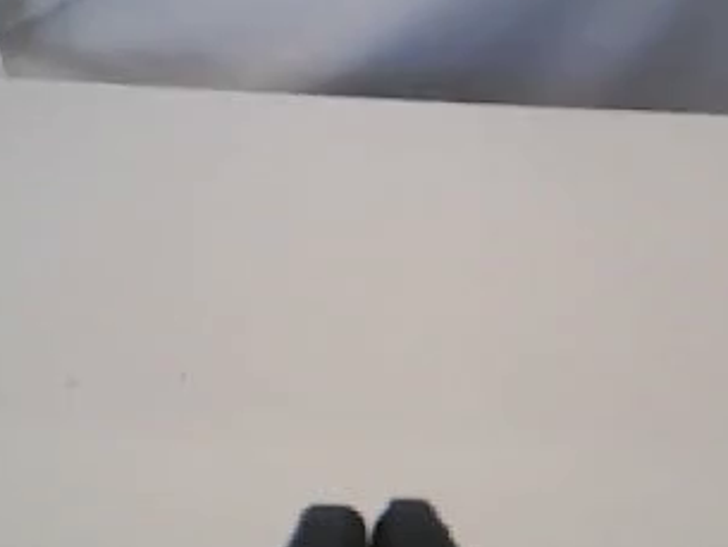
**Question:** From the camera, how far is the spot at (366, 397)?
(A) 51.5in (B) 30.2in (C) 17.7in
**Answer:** C

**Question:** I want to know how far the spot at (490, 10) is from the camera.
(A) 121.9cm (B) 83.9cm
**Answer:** B

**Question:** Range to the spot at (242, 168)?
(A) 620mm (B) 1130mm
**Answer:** A

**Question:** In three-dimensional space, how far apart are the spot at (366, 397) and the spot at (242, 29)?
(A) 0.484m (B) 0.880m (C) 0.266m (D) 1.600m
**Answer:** A

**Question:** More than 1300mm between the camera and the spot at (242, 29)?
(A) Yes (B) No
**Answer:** B

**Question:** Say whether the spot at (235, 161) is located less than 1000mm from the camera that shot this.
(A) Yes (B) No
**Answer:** A

